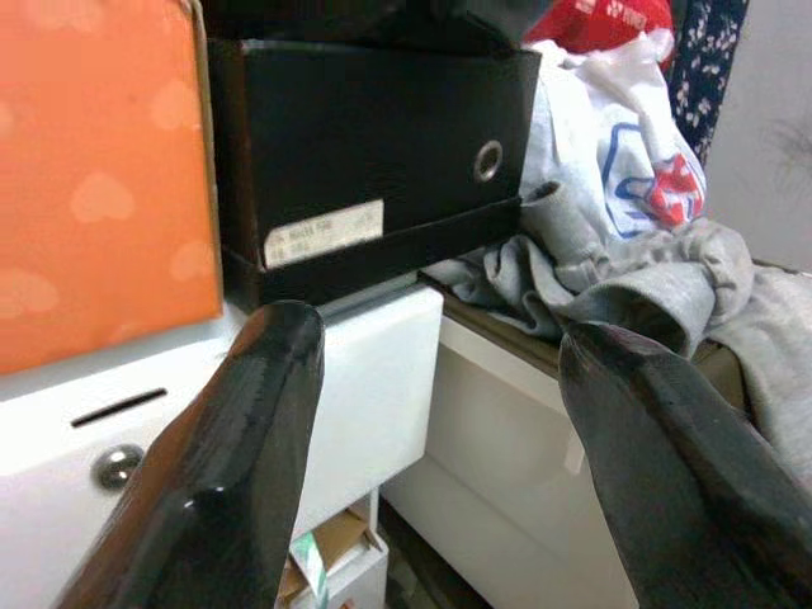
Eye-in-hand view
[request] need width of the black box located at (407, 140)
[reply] Somewhere near 12.0 cm.
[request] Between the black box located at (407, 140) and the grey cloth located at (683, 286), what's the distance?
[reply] Best guess: 18.4 cm.
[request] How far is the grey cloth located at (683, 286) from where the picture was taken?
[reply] Close to 30.8 cm.
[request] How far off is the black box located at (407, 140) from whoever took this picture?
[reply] 27.1 cm from the camera.
